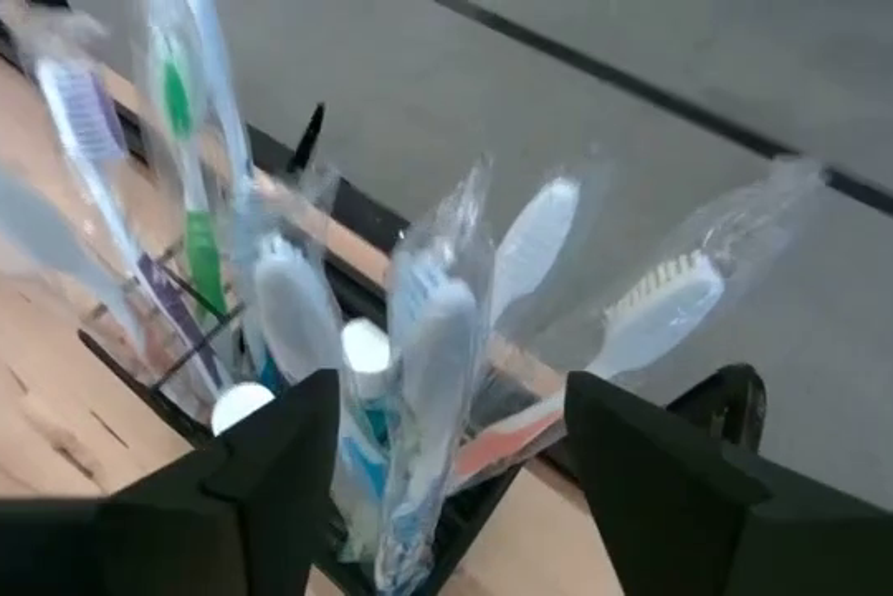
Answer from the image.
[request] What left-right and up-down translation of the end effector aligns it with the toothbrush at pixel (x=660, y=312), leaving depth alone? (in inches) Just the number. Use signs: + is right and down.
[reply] [+1.9, -0.4]
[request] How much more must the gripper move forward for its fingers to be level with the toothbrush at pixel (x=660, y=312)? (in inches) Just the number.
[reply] 0.7
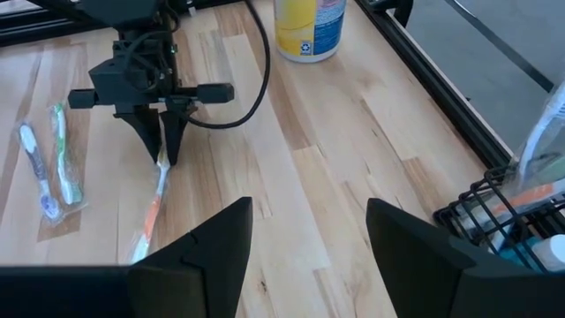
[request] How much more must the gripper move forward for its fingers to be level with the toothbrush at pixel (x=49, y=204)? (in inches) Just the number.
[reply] 7.9
